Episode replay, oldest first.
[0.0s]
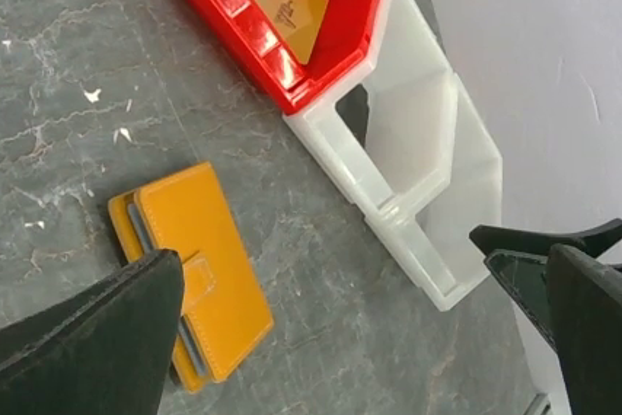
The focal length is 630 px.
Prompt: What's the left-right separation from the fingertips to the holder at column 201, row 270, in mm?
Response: left 83 mm

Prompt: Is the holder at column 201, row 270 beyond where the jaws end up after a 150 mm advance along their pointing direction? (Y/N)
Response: N

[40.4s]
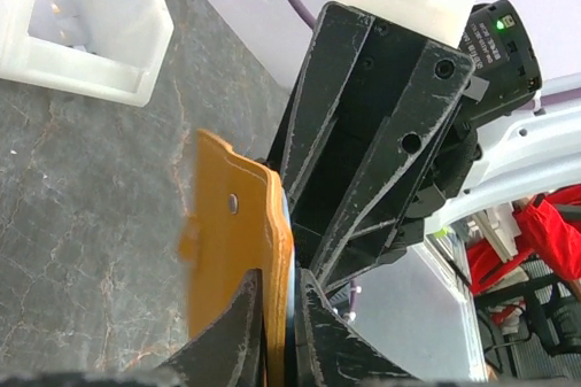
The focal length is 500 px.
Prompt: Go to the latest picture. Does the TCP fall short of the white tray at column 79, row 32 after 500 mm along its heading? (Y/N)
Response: N

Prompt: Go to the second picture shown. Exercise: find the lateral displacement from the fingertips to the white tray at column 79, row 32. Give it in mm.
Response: left 167 mm

